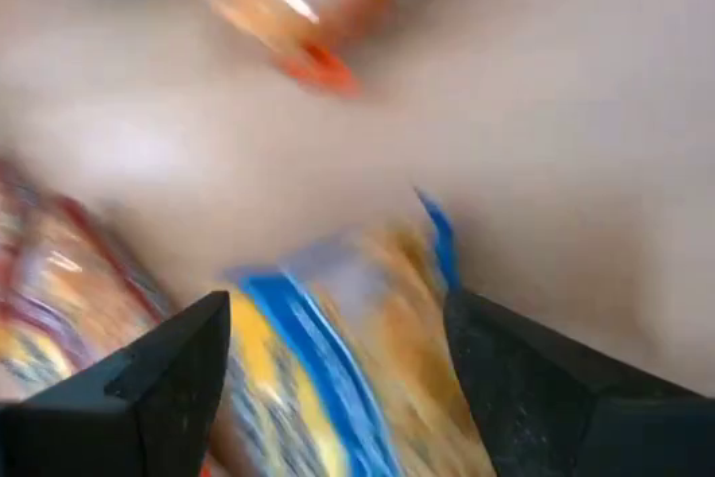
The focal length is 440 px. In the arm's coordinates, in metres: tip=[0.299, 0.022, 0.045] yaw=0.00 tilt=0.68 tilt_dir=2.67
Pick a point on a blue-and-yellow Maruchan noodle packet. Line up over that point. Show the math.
Blue-and-yellow Maruchan noodle packet: at (346, 404)
Where the gripper would land: (396, 287)
Error right in the image ≈ -0.012 m
Error up in the image ≈ -0.038 m
Image right, in the arm's axes = (cos(yaw), sin(yaw)) = (cos(0.00), sin(0.00)) = (1.000, 0.000)
Image up, in the arm's axes = (-sin(yaw), cos(yaw)) = (0.000, 1.000)
Move = error right * image right + error up * image up = -0.012 * (1.000, 0.000) + (-0.038) * (0.000, 1.000) = (-0.012, -0.038) m
Target = tip + move = (0.299, 0.022) + (-0.012, -0.038) = (0.287, -0.016) m
Distance to move = sqrt((-0.012)^2 + (-0.038)^2) = 0.040 m
Lined up before the move (within 0.02 m)? 0.040 >= 0.02, so no
